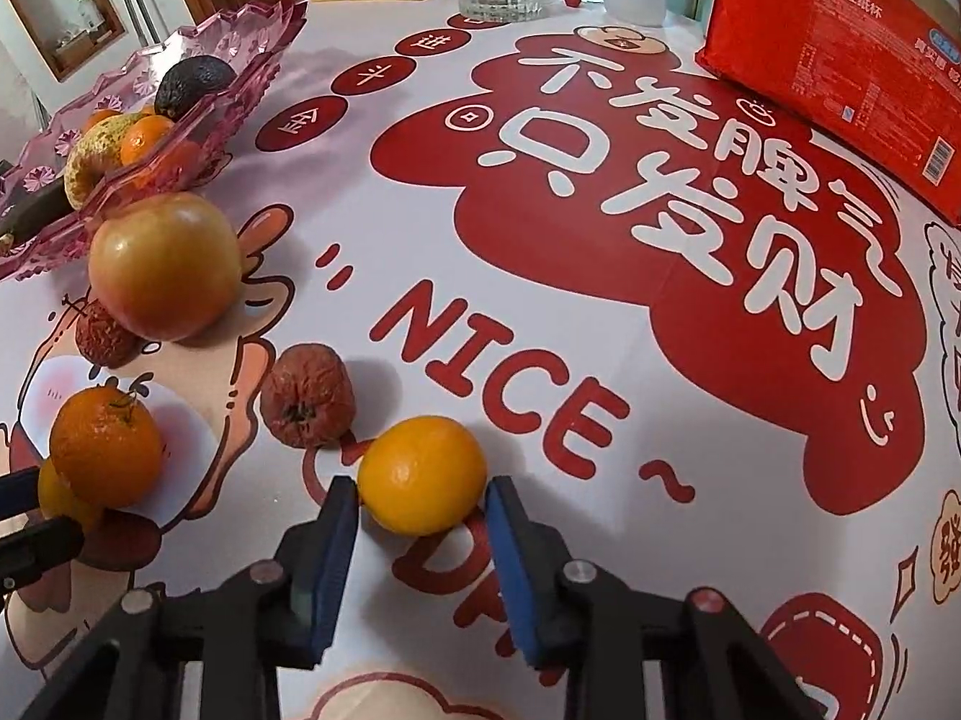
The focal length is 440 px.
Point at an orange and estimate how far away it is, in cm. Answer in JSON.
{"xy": [421, 480], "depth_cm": 10.6}
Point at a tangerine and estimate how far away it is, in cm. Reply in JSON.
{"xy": [149, 129], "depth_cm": 15.7}
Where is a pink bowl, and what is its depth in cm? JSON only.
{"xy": [253, 34], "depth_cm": 22.8}
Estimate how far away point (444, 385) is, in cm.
14.7
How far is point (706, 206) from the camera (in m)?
0.166
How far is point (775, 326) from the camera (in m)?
0.136
